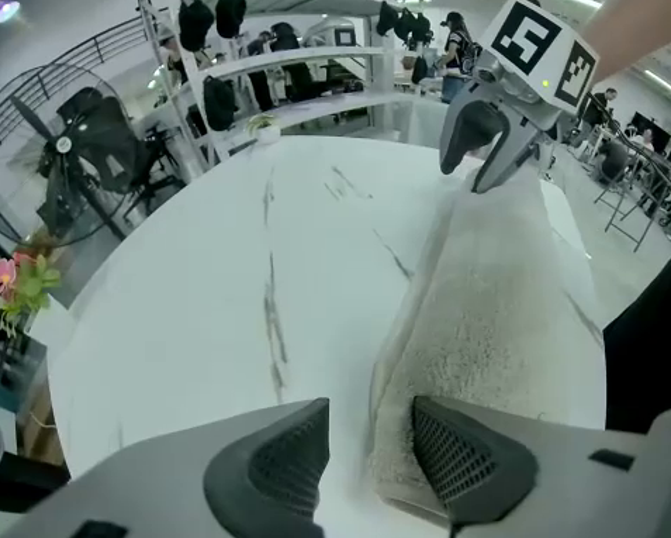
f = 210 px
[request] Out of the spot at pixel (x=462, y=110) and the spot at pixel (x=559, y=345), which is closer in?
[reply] The spot at pixel (x=559, y=345)
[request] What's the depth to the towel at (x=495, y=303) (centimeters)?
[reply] 12.1cm
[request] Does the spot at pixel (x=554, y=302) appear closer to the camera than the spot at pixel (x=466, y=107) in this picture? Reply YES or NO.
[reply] YES
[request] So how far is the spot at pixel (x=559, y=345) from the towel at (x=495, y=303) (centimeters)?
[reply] 6.4cm
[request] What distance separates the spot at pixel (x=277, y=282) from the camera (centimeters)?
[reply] 19.6cm
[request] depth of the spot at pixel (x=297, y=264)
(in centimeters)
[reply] 20.7cm
